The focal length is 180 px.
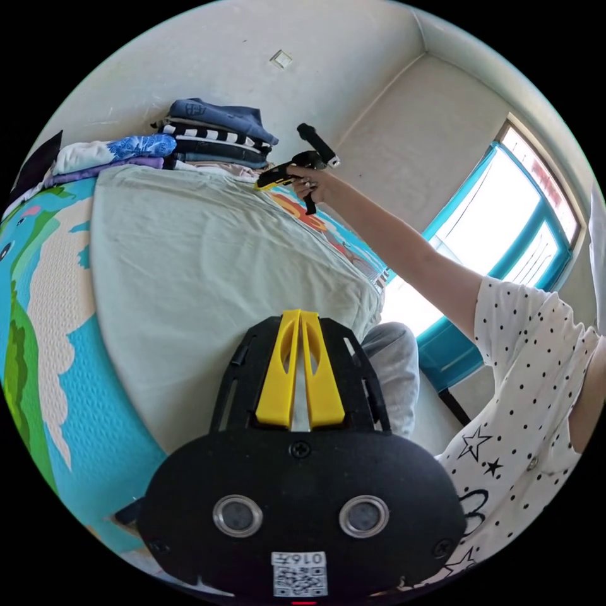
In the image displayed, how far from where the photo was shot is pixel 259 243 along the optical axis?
1.030 ft

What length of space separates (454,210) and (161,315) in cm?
251.4

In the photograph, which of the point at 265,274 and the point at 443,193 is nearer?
the point at 265,274

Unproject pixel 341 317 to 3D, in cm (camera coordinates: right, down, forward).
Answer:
(6.1, 1.6, 31.1)

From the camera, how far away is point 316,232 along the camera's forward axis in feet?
1.76

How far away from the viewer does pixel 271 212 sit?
478 mm

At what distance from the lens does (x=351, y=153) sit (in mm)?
1662

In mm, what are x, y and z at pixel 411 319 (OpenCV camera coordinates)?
(1458, 160, 2216)

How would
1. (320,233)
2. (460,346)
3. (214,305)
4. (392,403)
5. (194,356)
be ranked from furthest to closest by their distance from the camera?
(460,346)
(320,233)
(392,403)
(214,305)
(194,356)

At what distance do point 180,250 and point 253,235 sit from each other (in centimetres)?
15.4

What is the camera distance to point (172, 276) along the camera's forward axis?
176mm

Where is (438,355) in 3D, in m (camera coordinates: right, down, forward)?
(1.897, 0.684, 2.098)

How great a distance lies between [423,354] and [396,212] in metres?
1.95

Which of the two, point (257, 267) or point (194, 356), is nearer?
point (194, 356)

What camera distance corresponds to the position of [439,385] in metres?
2.17

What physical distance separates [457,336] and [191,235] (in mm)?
2837

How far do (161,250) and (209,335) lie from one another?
0.15 m

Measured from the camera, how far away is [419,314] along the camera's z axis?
2139 millimetres

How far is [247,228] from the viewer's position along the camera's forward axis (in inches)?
13.14

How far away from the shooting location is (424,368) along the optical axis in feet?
7.38

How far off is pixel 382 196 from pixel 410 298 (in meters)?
1.34

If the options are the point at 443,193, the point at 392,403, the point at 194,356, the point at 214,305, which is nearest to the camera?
the point at 194,356

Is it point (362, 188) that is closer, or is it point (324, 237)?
point (324, 237)
